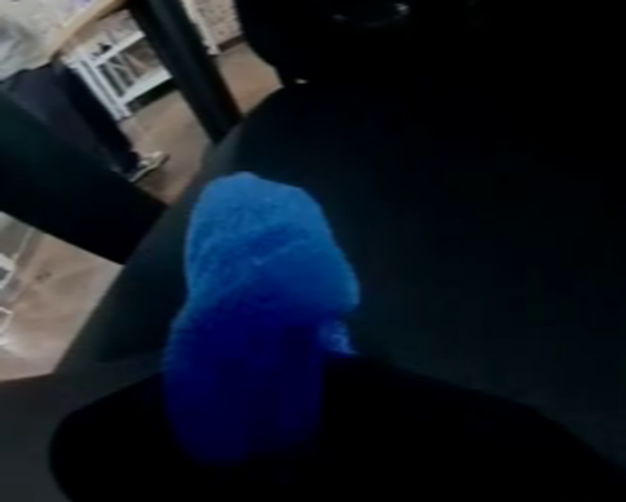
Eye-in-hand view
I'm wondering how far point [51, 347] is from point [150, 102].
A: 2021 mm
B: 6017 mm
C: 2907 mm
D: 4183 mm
A
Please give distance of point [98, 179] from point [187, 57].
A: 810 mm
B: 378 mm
B
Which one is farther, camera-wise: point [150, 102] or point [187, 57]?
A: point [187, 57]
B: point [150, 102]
B
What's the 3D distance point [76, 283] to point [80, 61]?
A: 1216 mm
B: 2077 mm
B
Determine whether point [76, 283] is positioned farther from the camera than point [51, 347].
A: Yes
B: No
A
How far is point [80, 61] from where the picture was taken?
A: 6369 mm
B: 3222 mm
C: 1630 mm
C
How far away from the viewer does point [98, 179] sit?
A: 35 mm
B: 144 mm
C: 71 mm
B
